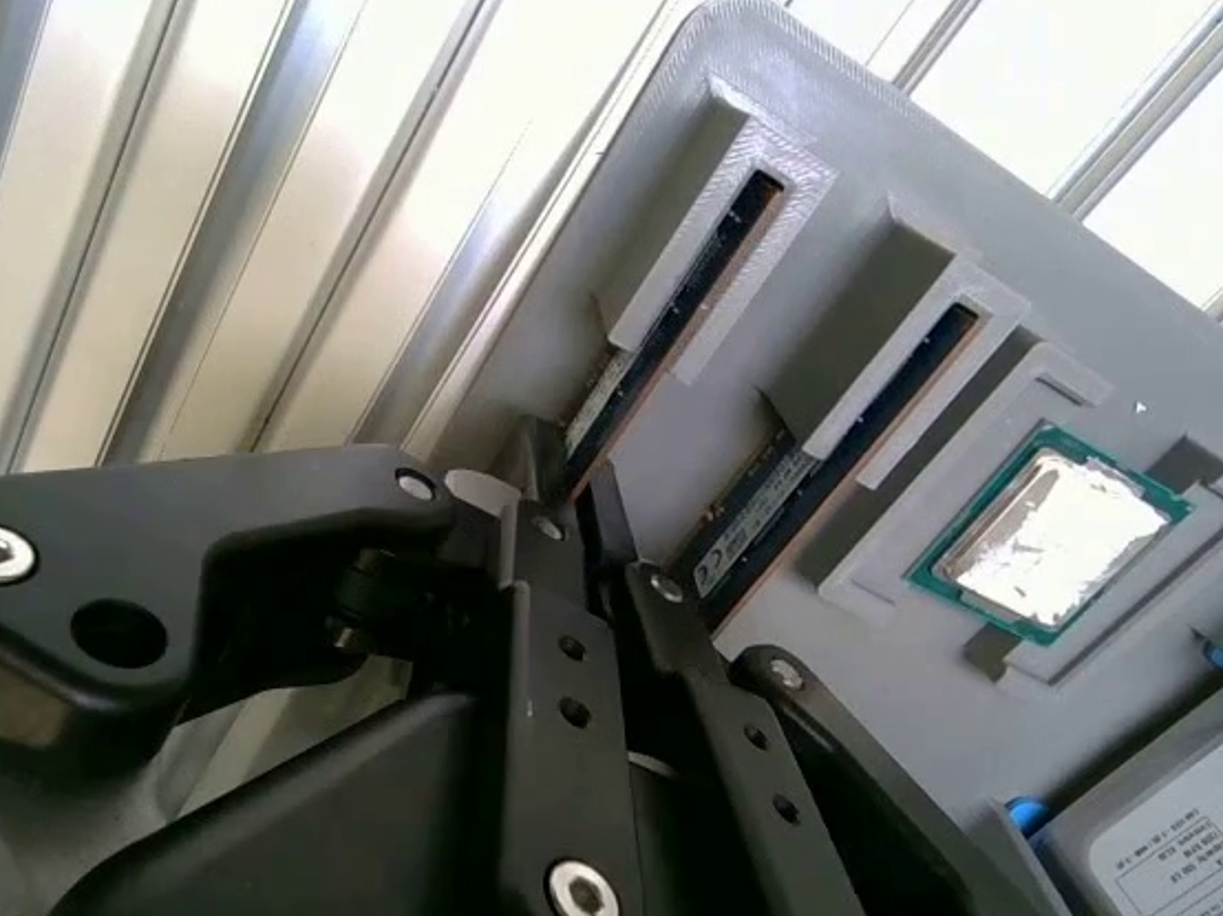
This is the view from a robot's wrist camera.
What width must the gripper clear to close on the processor chip? I need it in cm. -> 3.5
In this picture, how far from the camera is the processor chip? I need it in cm. -> 15.6
